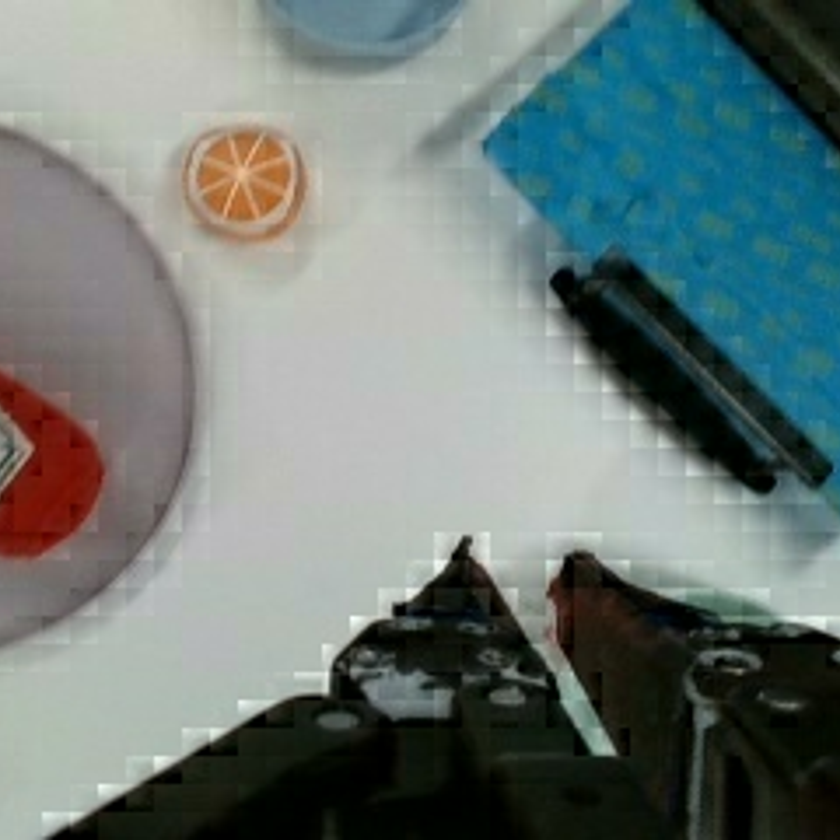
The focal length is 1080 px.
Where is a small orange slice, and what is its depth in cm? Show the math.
Position in the image: (243, 176)
Edges: (243, 127), (243, 239)
Span in the image = 239 - 127 = 112 px
Actual span ≈ 5.3 cm
Depth = focal length × actual span / span in the image = 1080 × 5.3 / 112 = 51.1 cm
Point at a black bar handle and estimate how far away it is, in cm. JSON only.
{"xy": [687, 376], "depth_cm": 51.7}
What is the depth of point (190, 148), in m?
0.523
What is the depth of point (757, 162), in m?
0.512
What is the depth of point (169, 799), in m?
0.091
